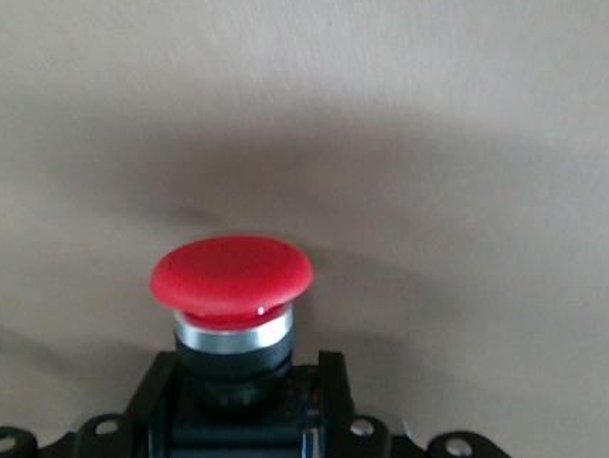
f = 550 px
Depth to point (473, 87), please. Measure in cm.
15.1
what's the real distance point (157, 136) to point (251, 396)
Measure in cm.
7.7
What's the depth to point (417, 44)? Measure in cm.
14.8
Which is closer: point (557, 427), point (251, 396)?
point (251, 396)
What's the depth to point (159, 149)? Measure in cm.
15.8
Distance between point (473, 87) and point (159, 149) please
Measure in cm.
9.1
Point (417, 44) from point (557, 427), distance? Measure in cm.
12.4
